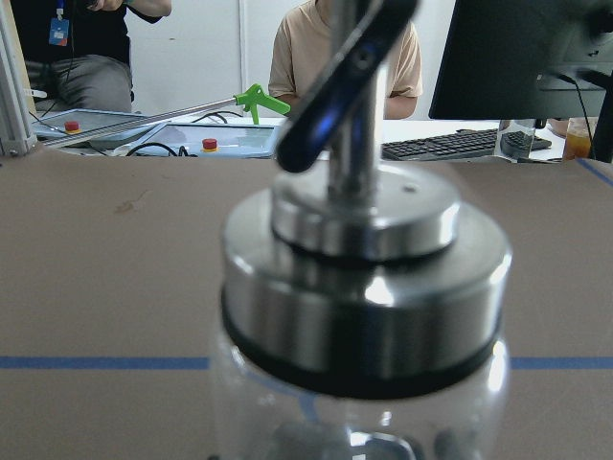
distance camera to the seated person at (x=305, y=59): 159 cm.
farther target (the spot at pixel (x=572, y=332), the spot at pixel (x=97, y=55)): The spot at pixel (x=97, y=55).
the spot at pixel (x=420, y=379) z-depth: 9 cm.
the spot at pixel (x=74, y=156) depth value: 62 cm.
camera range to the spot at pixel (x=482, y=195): 53 cm.
